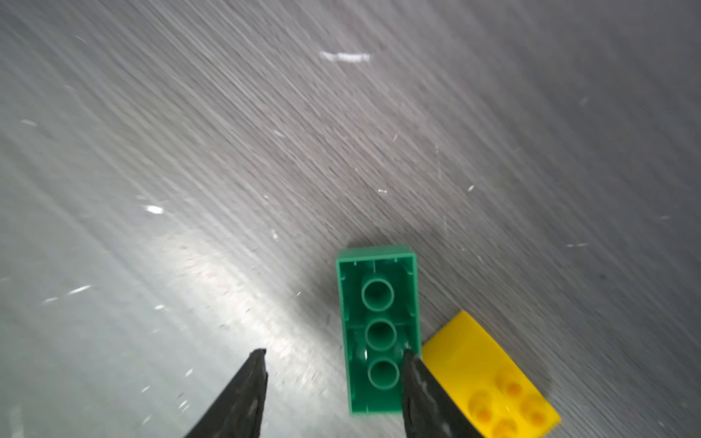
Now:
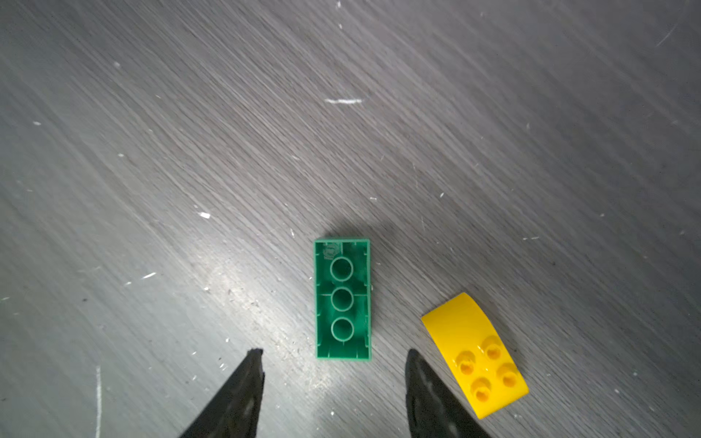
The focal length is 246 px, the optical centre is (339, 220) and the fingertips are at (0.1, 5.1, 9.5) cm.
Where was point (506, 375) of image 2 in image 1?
[533, 410]
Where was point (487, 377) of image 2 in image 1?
[511, 418]
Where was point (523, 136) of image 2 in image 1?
[578, 114]
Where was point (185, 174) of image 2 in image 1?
[124, 152]
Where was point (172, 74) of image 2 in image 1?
[101, 7]
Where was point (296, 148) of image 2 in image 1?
[279, 120]
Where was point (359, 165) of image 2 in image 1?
[365, 146]
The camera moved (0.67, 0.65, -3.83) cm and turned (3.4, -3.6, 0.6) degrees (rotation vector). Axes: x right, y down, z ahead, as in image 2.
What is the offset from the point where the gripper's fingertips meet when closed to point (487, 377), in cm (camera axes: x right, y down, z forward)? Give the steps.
In image 1: (511, 418)
Lens distortion: small
With the camera's turn undone = (511, 418) rotated by (-3.4, 3.6, -0.6) degrees = (548, 452)
Parallax in y = 452 - 377 = 75 px
Pixels from centre = 452 - 220 = 232 px
Depth = (focal length × move down - pixels from centre × move ahead) / parallax = (246 × 0.65 - 232 × (-3.83)) / 75 = (159.9 - (-888.56)) / 75 = 1048.46 / 75 = 14.0 cm
Right of the camera ≈ 8.5 cm
Down from the camera ≈ 8.4 cm
From the fingertips = (right, down, depth) - fingertips = (8.5, 8.4, 14.0) - (0.1, 5.1, 9.5) = (8.4, 3.3, 4.5) cm
Is that point where the fingertips would close? no
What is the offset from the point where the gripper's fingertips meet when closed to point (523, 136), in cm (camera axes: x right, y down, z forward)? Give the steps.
In image 1: (578, 114)
Lens distortion: small
With the camera's turn undone = (578, 114) rotated by (-3.4, 3.6, -0.6) degrees = (602, 122)
Parallax in x = 602 - 523 = 79 px
Pixels from centre = 602 - 339 = 263 px
Depth = (focal length × move right - pixels from centre × move ahead) / parallax = (246 × 0.67 - 263 × (-3.83)) / 79 = (164.82 - (-1007.29)) / 79 = 1172.11 / 79 = 14.8 cm
Right of the camera ≈ 11.1 cm
Down from the camera ≈ -4.8 cm
From the fingertips = (right, down, depth) - fingertips = (11.1, -4.8, 14.8) - (0.1, 5.1, 9.5) = (11.0, -9.9, 5.3) cm
Is that point where the fingertips would close? no
